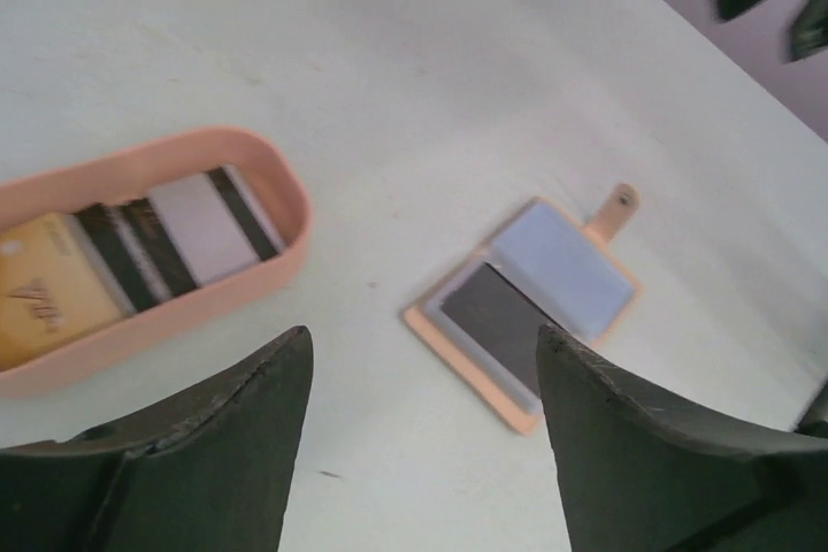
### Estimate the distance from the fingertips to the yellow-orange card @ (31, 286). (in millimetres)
226

